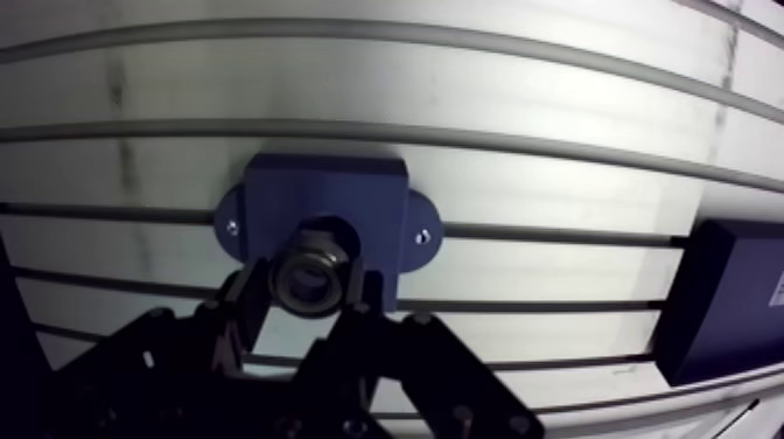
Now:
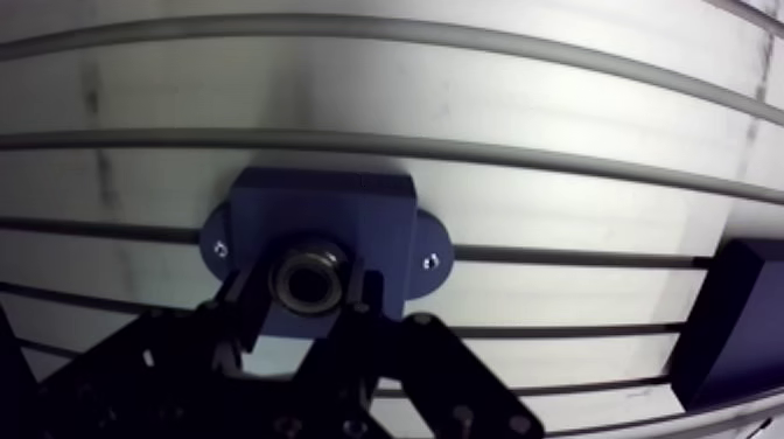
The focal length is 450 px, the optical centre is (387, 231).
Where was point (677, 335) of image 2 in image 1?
[658, 312]
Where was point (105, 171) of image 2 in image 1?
[127, 158]
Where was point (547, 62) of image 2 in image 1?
[524, 58]
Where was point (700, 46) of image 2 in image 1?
[667, 40]
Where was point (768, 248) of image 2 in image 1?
[739, 227]
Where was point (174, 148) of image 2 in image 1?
[192, 137]
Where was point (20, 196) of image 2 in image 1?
[43, 184]
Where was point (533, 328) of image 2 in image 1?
[520, 303]
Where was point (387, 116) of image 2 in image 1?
[383, 107]
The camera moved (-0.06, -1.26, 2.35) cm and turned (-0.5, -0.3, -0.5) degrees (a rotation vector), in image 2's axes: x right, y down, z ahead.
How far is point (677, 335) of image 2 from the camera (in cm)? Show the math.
Match in image 1: (658, 312)
Lens distortion: too large to triangulate
Estimated depth ≈ 25.0 cm
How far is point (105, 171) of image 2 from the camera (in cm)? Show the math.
Match in image 1: (127, 158)
Lens distortion: too large to triangulate
Estimated depth ≈ 18.7 cm
